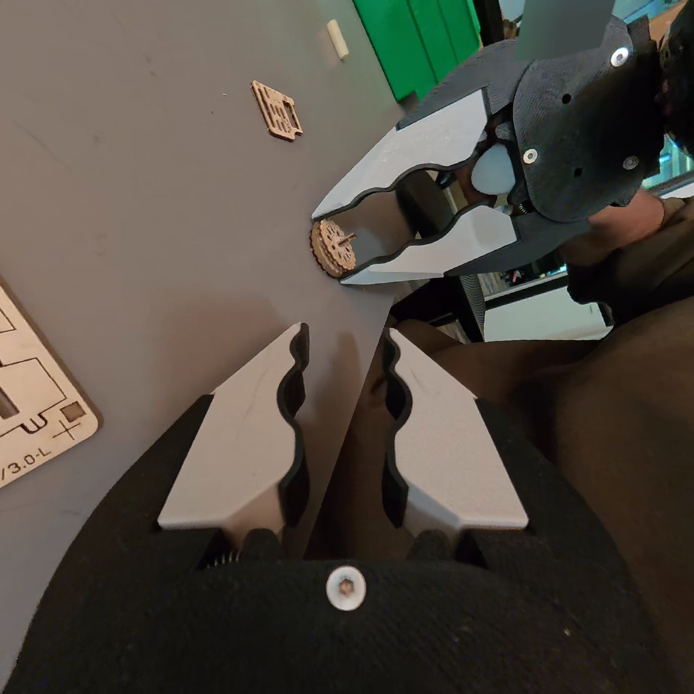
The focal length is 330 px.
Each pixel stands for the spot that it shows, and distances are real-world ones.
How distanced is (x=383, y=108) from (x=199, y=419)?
415 mm

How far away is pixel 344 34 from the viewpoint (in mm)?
336

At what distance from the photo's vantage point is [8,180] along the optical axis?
9.5cm

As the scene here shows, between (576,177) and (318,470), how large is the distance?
0.185 metres

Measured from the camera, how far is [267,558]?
0.181 ft

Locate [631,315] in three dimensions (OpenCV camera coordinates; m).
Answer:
(0.258, -0.027, 0.299)

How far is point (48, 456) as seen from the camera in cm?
8.3

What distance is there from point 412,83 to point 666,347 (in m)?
0.393

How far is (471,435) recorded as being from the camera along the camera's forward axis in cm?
8.0

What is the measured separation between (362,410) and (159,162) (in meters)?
0.167

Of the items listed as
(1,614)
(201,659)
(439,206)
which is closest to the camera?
(201,659)

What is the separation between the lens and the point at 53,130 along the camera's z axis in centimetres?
10.7

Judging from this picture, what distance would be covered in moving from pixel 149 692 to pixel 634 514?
0.681 ft

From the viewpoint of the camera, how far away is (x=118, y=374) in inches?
4.05

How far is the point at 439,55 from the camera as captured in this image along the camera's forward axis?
38.6 centimetres

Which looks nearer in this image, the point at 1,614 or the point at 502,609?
the point at 502,609

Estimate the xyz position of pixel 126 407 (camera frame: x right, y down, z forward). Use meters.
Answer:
(-0.067, 0.019, 0.102)

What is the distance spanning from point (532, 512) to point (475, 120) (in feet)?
0.562

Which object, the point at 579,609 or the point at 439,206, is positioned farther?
the point at 439,206

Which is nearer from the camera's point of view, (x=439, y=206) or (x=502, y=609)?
(x=502, y=609)

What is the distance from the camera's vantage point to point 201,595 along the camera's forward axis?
4.8cm

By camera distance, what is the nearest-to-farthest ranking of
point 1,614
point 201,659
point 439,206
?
point 201,659, point 1,614, point 439,206

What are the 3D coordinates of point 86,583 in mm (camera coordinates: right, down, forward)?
(-42, 39, 53)
